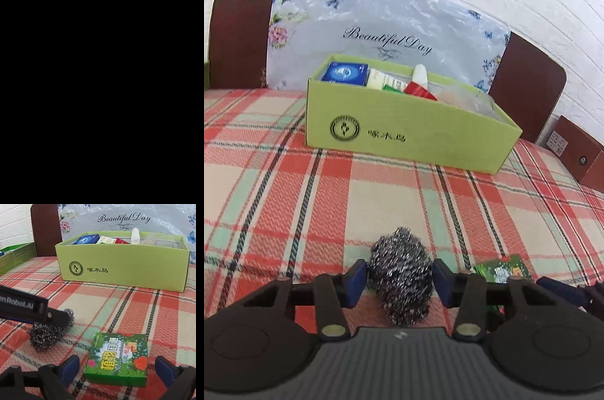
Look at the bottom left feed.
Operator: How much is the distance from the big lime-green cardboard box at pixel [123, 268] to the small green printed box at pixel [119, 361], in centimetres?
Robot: Roughly 20.8 centimetres.
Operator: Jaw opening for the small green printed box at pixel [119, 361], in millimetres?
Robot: Roughly 55 millimetres.
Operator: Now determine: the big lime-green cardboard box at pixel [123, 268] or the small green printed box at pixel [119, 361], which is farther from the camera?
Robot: The big lime-green cardboard box.
